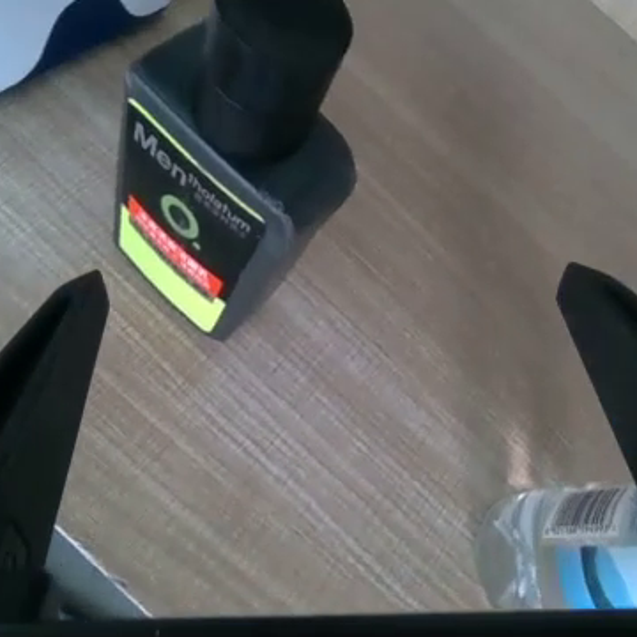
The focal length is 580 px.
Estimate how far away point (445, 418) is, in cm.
27.0
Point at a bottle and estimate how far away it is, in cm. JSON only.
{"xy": [237, 176], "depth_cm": 16.0}
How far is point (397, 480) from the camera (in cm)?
25.2
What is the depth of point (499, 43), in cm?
36.9
